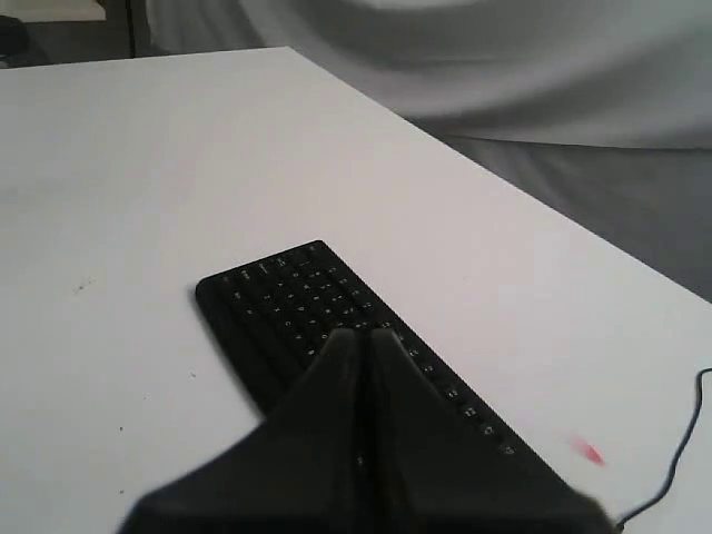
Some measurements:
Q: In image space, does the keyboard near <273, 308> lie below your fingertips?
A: No.
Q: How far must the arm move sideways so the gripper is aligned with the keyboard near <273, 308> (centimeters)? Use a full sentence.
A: The lateral move that lines the hand up with the keyboard near <273, 308> is 7.0 centimetres to the left.
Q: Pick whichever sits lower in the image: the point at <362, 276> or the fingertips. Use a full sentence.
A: In the image, the fingertips appear lower than the point at <362, 276>.
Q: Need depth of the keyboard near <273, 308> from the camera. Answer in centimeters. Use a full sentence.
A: Looking through the camera, the keyboard near <273, 308> is about 48.1 centimetres away.
